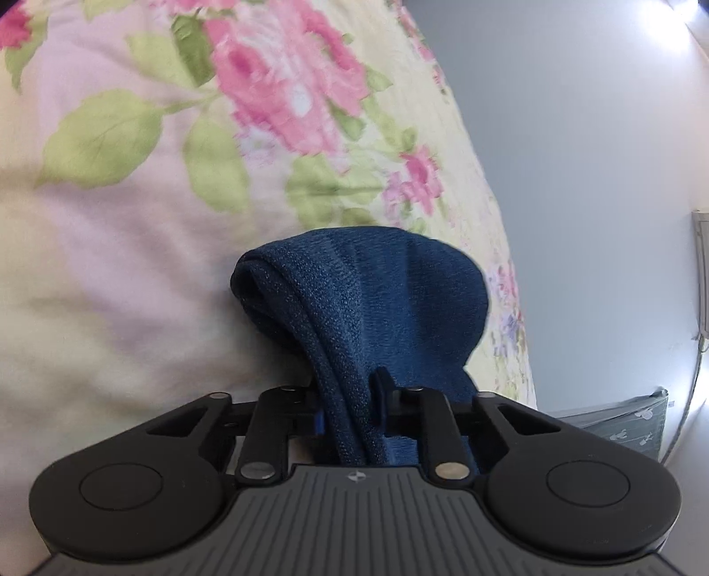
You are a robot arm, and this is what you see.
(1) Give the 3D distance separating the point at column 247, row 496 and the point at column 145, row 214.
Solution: 3.9 inches
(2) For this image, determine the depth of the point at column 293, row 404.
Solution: 3.8 inches
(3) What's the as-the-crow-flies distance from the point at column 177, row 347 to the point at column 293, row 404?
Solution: 1.9 inches
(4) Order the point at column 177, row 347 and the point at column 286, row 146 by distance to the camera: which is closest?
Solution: the point at column 177, row 347
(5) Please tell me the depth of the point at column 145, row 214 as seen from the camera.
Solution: 3.9 inches
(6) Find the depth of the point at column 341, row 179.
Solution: 8.3 inches
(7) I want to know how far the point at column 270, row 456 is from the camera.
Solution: 2.6 inches
